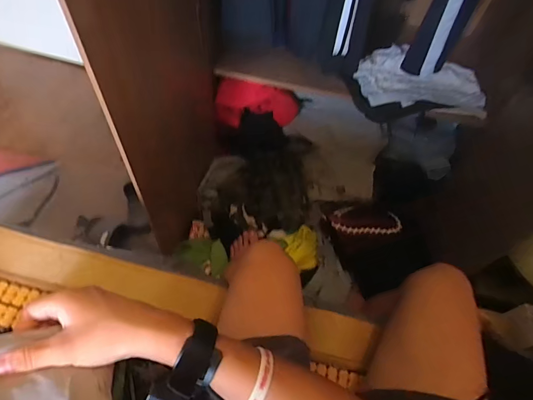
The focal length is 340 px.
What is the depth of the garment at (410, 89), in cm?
100.2
